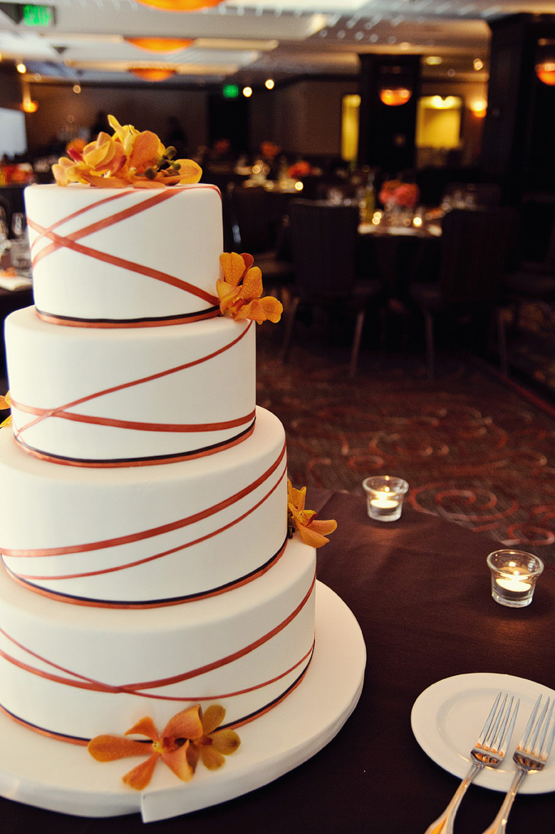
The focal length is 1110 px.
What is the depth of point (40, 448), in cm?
88.9
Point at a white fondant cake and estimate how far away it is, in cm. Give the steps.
Location: (130, 387)
Opposite edges: (10, 390), (253, 387)
Span in pixels = sqrt((253 - 10)^2 + (390 - 387)^2) = 243 px
Real span ≈ 19.0 cm
Distance = focal length * real span / span in pixels = 1110 * 19.0 / 243 = 86.8 cm
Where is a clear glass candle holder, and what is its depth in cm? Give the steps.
Location: (514, 576)
Opposite edges: (513, 550), (514, 607)
Span in pixels = sqrt((514 - 513)^2 + (607 - 550)^2) = 57 px
Real span ≈ 5.6 cm
Distance = focal length * real span / span in pixels = 1110 * 5.6 / 57 = 109.1 cm
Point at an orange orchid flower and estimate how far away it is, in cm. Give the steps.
Location: (170, 746)
Opposite edges: (93, 757), (235, 734)
Span in pixels = sqrt((235 - 93)^2 + (757 - 734)^2) = 144 px
Real span ≈ 11.0 cm
Distance = focal length * real span / span in pixels = 1110 * 11.0 / 144 = 84.8 cm
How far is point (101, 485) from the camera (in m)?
0.843
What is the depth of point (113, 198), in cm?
83.4
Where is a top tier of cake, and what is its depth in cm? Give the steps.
Location: (125, 253)
Opposite edges: (32, 251), (219, 254)
Span in pixels = sqrt((219 - 32)^2 + (254 - 251)^2) = 187 px
Real span ≈ 14.5 cm
Distance = focal length * real span / span in pixels = 1110 * 14.5 / 187 = 86.1 cm
